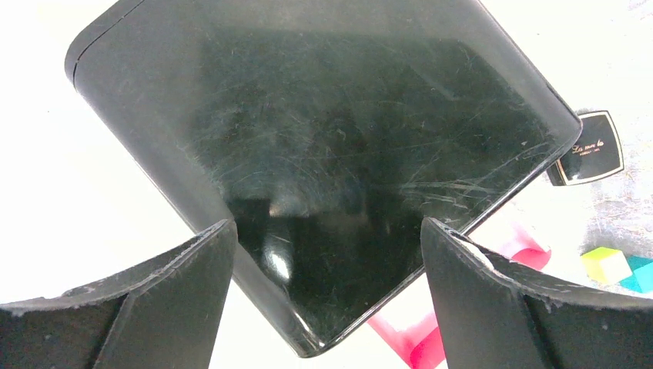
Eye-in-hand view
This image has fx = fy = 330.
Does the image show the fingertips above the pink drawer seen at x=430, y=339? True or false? True.
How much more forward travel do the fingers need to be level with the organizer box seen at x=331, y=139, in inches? Roughly 1.2 in ahead of the tips.
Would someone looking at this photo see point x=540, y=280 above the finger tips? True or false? False.
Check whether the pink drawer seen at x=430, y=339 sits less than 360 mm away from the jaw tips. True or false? True.
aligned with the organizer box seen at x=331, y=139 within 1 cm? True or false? False.
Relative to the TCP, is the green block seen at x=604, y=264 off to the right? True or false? True.
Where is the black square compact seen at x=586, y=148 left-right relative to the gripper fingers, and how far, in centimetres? Just about 25.0 cm to the right.
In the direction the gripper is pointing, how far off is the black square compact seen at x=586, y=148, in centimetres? About 14.8 cm along the axis.
